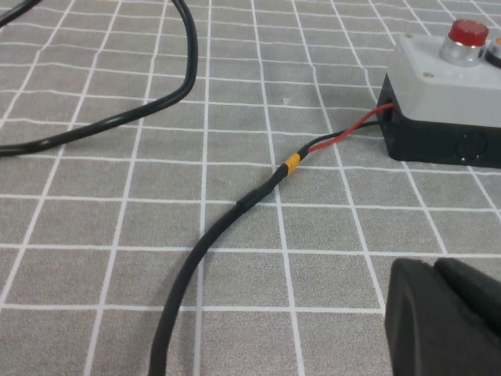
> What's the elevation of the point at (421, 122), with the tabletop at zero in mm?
Its height is 35mm.
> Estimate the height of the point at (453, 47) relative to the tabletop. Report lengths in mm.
It's 76mm up.
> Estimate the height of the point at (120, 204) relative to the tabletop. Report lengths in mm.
It's 0mm up.
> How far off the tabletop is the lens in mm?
The camera is at 210mm.
